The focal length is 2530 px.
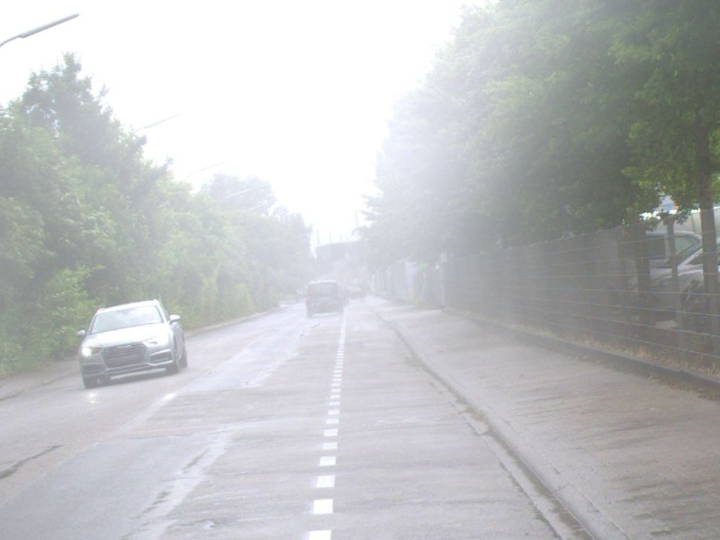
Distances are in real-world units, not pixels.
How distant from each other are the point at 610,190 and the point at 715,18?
16.4m

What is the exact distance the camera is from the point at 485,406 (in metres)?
28.9

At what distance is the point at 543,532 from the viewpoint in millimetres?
14395

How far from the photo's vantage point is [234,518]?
1616 centimetres

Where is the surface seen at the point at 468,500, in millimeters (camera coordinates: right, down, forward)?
(719, 1518, 16696)

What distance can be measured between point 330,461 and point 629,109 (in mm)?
7462

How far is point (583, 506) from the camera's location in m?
15.9

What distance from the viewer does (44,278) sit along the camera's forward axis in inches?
2479

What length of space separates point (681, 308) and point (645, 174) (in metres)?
6.66

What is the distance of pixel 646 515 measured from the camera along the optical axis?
47.2 ft

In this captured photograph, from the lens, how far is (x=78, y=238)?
223 feet

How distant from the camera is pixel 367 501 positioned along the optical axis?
1719cm

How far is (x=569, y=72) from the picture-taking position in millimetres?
28118

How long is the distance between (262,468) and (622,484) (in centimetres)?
452

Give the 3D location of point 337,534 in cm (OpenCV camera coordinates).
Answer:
(-13, 157, 1507)

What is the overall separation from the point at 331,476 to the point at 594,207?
25.1 metres

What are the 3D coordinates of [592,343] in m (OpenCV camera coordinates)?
(3.72, 1.16, 40.26)
